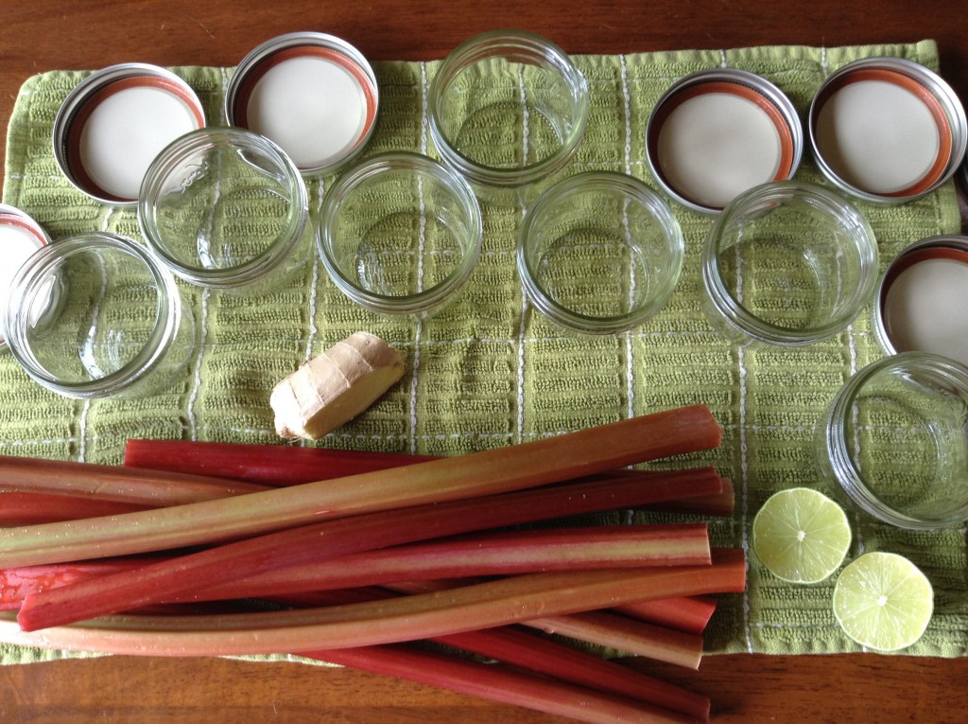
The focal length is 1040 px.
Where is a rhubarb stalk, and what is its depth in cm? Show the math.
Position in the image: (350, 540)
Edge pixels: (21, 613), (713, 473)
Apparent size = √((713 - 21)² + (613 - 473)²) = 706 px
Physical size ≈ 28.1 cm
Depth = focal length × physical size / apparent size = 1040 × 28.1 / 706 = 41.4 cm
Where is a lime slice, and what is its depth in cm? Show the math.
Position in the image: (883, 601)
Edge pixels: (838, 577), (926, 626)
Apparent size = √((926 - 838)² + (626 - 577)²) = 101 px
Physical size ≈ 4.2 cm
Depth = focal length × physical size / apparent size = 1040 × 4.2 / 101 = 43.2 cm
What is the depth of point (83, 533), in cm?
41.6
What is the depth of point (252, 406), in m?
0.462
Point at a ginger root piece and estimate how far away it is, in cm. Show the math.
Position in the image: (335, 386)
Edge pixels: (276, 424), (395, 349)
Apparent size = √((395 - 276)² + (424 - 349)²) = 141 px
Physical size ≈ 5.9 cm
Depth = focal length × physical size / apparent size = 1040 × 5.9 / 141 = 43.5 cm
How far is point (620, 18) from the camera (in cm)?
50.0
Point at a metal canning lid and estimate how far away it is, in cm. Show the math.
Position in the image: (721, 137)
Edge pixels: (648, 159), (799, 116)
Apparent size = √((799 - 648)² + (159 - 116)²) = 157 px
Physical size ≈ 7.2 cm
Depth = focal length × physical size / apparent size = 1040 × 7.2 / 157 = 47.7 cm
